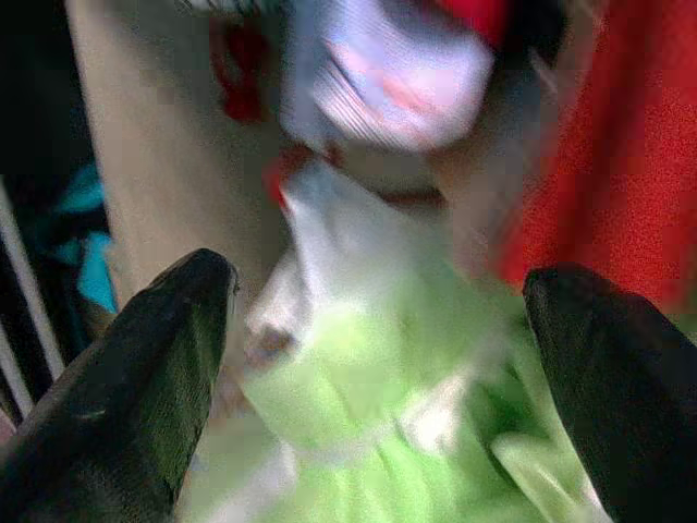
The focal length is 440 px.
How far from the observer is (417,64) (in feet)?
0.43

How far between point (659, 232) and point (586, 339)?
61 millimetres

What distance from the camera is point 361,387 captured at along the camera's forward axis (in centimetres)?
30.4

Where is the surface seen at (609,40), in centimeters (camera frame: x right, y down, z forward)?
(6.7, -5.6, 11.3)

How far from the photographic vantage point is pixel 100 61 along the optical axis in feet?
1.32

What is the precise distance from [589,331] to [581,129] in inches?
2.80

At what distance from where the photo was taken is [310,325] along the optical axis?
28.1cm

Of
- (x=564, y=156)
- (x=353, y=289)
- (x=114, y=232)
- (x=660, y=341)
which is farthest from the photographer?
(x=114, y=232)

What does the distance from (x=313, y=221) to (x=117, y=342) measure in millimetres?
192

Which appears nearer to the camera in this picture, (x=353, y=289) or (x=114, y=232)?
(x=353, y=289)

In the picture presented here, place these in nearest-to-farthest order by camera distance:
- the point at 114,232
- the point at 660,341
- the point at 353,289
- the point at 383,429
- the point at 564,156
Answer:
1. the point at 660,341
2. the point at 564,156
3. the point at 353,289
4. the point at 383,429
5. the point at 114,232

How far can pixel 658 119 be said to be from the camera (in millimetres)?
109

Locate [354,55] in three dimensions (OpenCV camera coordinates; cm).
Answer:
(0.2, -6.1, 13.2)

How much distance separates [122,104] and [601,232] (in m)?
0.44

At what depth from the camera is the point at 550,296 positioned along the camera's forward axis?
0.09 m

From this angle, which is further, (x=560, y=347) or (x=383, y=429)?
(x=383, y=429)

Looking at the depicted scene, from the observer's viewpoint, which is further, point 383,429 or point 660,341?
point 383,429

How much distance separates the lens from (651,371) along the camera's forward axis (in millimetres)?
61

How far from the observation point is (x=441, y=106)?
13.2cm

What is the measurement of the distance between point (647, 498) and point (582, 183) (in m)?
0.09

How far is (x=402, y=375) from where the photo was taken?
31.7 cm

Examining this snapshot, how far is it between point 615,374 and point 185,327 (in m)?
0.07

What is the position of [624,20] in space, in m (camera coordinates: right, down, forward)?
(0.069, -0.059, 0.110)
